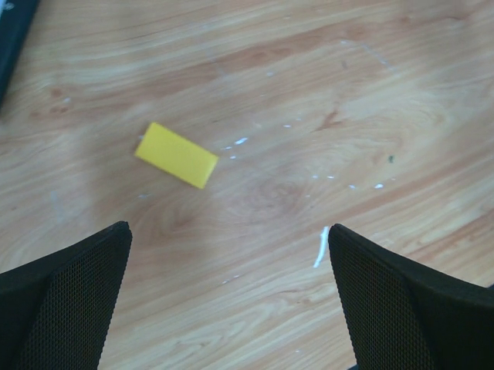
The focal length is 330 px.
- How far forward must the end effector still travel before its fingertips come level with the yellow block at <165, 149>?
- 7.7cm.
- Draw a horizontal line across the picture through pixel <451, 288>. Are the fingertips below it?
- Nope.
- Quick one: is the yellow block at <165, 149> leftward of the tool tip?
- Yep.
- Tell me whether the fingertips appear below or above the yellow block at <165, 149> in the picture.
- Below.
